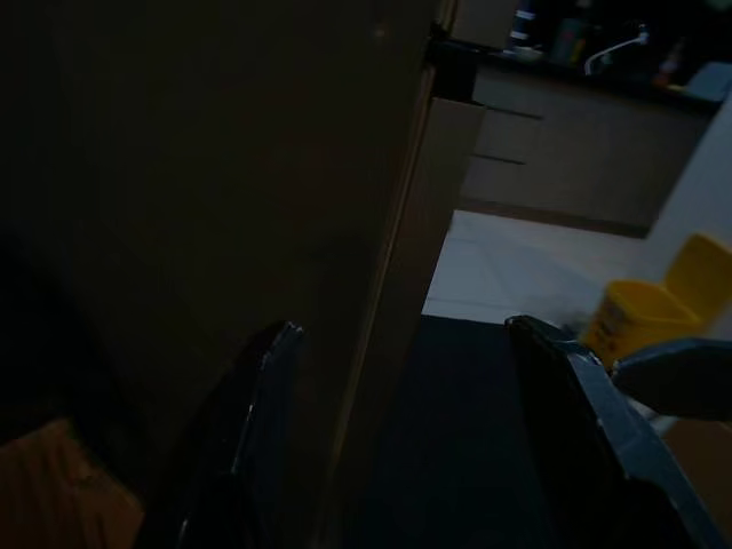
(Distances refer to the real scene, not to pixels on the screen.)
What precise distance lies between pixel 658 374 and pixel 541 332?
0.105 m

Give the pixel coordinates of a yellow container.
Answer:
(635, 326)

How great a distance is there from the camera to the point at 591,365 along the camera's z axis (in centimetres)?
7.9

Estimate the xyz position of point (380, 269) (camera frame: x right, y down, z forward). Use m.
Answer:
(0.011, -0.004, 0.481)

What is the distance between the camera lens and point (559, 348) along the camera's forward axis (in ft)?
0.272

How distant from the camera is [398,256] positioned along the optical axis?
48.0cm

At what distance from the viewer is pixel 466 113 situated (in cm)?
41.4

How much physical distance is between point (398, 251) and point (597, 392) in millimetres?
405

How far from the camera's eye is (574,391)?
0.076 metres

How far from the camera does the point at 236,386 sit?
0.079 m

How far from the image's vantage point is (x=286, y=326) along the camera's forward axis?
0.341 feet

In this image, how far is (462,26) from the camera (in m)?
0.384

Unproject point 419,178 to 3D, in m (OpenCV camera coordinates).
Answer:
(0.046, -0.088, 0.437)
